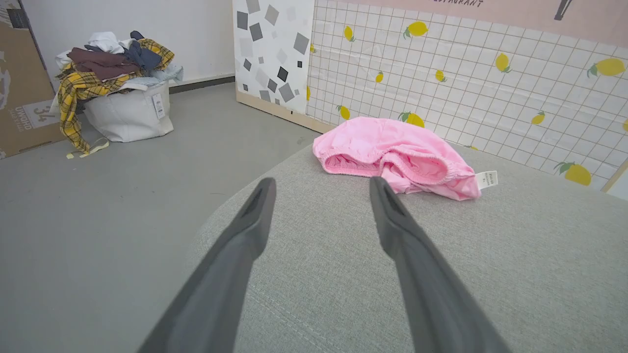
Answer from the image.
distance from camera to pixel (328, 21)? The range from the camera to pixel (328, 21) is 105.4 cm.
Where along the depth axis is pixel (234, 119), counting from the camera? The camera is separated from pixel (234, 119) by 143.3 cm.
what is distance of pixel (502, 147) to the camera The distance between the lens and pixel (502, 147) is 89.5 cm.
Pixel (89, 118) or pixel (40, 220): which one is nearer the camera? In the depth comparison of pixel (89, 118) and pixel (40, 220), the closer one is pixel (40, 220).
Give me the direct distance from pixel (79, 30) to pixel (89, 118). The segment joining pixel (79, 30) and pixel (89, 118) has a length of 49.0 cm.
